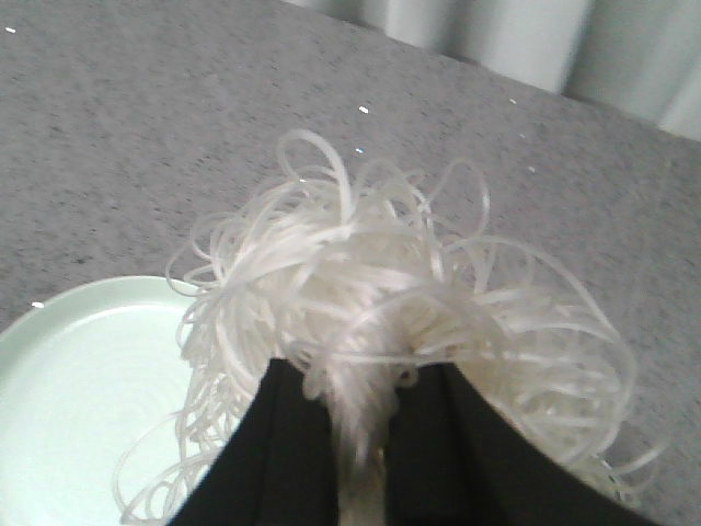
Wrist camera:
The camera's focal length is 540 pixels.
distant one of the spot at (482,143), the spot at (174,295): the spot at (482,143)
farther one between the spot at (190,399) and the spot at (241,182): the spot at (241,182)
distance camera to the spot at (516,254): 0.393 metres
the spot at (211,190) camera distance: 0.417 metres
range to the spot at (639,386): 0.340 metres
